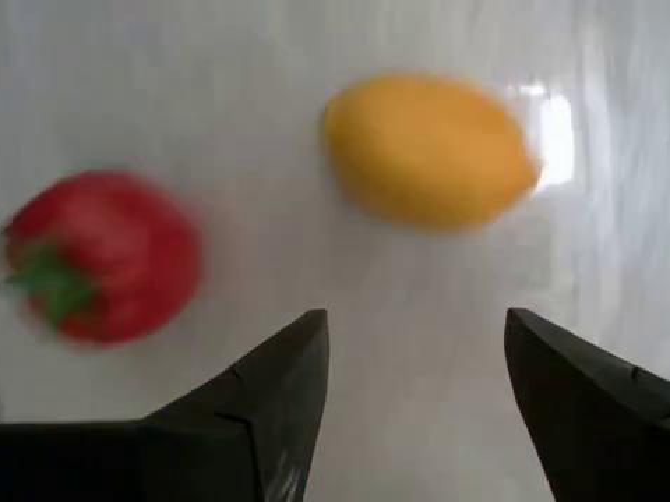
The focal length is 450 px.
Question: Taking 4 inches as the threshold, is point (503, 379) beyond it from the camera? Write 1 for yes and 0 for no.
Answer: 1

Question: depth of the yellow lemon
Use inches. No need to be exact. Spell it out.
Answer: seven inches

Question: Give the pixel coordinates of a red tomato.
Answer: (101, 257)

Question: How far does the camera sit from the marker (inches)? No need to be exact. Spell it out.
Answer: no marker in view

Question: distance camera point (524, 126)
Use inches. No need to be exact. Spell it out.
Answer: seven inches

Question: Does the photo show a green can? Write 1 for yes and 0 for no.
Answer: 0

